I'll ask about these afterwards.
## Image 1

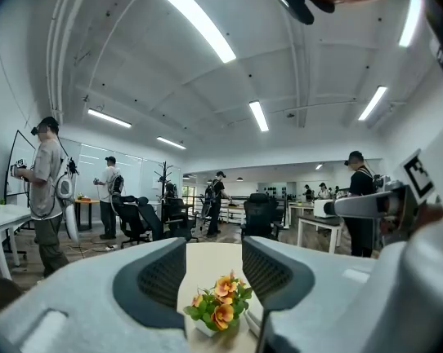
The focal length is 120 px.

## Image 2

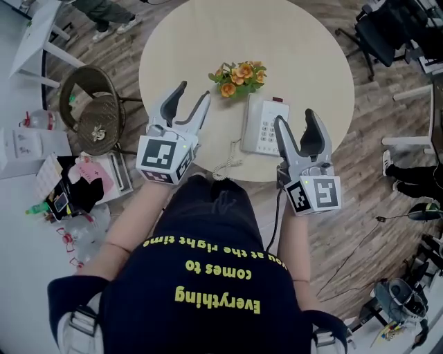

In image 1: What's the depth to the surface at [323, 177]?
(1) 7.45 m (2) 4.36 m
(2)

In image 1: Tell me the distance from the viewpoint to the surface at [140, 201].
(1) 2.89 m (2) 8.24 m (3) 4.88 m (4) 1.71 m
(4)

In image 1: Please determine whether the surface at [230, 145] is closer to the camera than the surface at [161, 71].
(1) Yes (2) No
(2)

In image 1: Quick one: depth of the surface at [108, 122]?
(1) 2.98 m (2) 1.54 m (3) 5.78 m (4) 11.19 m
(1)

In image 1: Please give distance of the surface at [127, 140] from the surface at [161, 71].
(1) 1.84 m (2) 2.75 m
(2)

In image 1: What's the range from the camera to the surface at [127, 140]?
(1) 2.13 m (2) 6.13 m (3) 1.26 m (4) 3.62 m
(4)

